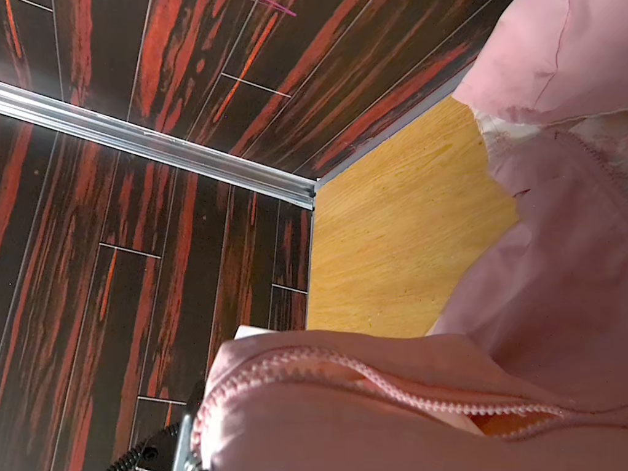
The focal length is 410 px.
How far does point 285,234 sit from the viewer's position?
2.840 feet

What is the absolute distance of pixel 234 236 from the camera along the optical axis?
2.630 ft

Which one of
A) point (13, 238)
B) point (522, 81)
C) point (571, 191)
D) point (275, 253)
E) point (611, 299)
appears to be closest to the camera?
point (611, 299)

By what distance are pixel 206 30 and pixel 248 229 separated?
15.26 inches

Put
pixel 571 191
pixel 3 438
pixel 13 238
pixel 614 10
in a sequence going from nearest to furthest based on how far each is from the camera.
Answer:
1. pixel 571 191
2. pixel 614 10
3. pixel 3 438
4. pixel 13 238

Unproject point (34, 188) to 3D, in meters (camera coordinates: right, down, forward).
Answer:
(-0.474, -0.077, 0.620)

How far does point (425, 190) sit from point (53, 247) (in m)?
0.573

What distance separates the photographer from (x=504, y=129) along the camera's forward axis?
0.477 meters

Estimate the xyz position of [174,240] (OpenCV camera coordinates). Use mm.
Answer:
(-258, 9, 732)

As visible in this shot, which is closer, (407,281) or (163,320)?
(407,281)

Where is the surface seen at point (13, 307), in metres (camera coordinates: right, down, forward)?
(-0.471, 0.106, 0.560)

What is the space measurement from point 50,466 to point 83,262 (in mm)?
301

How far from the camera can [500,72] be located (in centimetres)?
47.9

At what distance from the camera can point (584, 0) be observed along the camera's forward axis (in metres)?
0.406

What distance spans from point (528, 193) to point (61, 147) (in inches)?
26.91

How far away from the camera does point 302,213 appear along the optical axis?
90.0 cm

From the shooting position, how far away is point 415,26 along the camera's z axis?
52.3 centimetres

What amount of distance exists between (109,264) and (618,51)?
661mm

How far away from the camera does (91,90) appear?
0.616 m

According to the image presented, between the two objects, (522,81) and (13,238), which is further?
(13,238)

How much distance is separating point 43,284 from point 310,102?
0.504 meters

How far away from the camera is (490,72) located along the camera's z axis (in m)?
0.485

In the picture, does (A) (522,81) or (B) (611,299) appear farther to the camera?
(A) (522,81)
